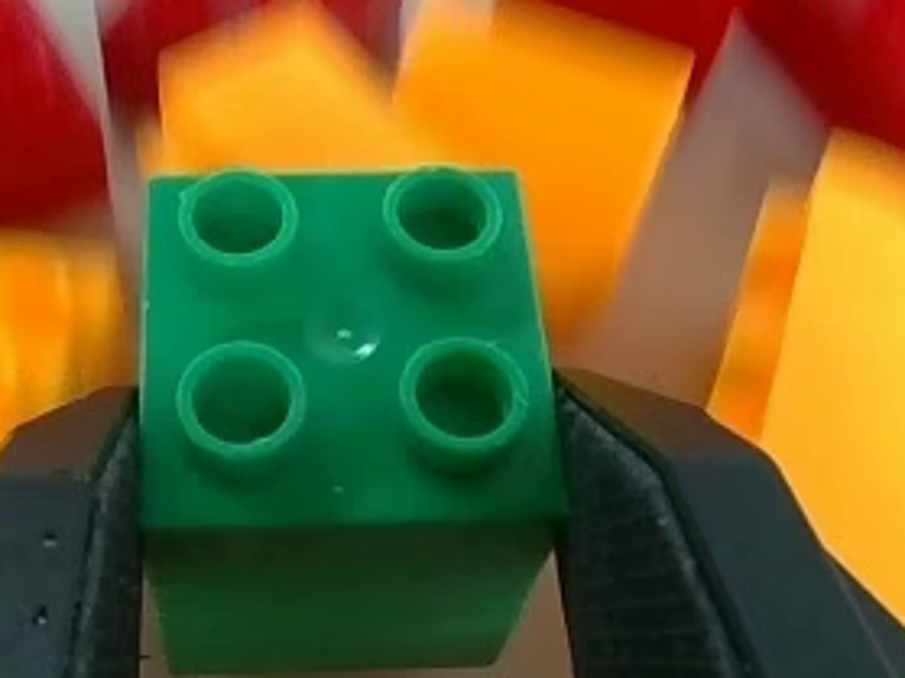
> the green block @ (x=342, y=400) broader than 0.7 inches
yep
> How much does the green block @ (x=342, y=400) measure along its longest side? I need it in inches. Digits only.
1.7
